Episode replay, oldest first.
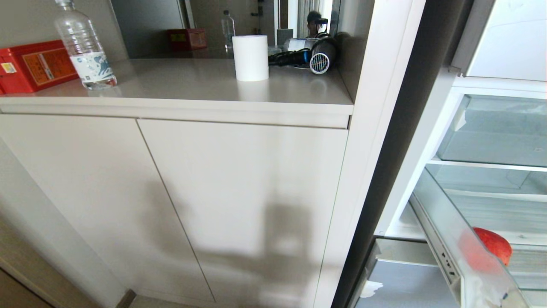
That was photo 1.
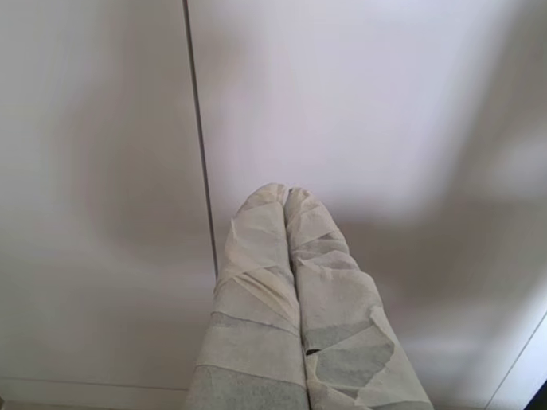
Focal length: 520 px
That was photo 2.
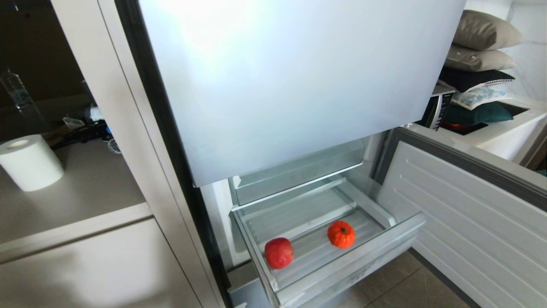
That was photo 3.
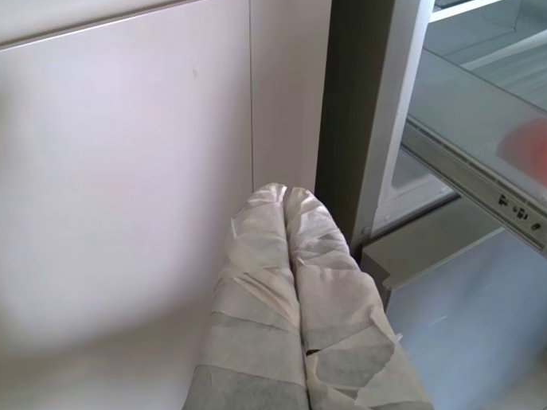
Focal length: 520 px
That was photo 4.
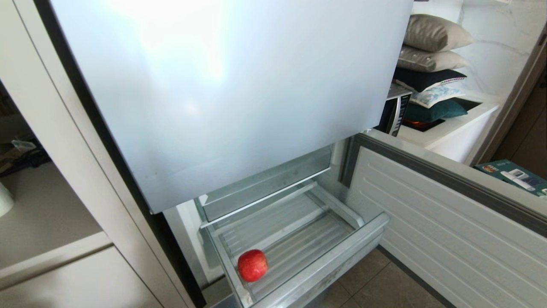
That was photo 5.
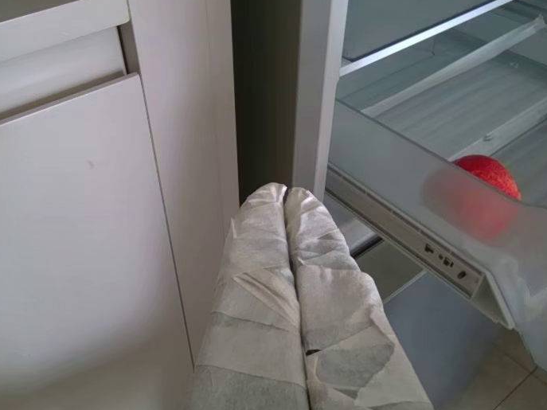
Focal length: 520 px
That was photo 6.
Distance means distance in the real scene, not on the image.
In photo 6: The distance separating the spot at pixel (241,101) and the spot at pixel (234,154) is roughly 4.5 cm.
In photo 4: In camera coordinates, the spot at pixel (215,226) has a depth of 44.7 cm.
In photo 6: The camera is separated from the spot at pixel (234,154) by 40.0 cm.
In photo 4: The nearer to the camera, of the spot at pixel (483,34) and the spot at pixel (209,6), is the spot at pixel (209,6).
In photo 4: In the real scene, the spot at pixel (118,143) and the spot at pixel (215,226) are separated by 13.0 cm, point to point.
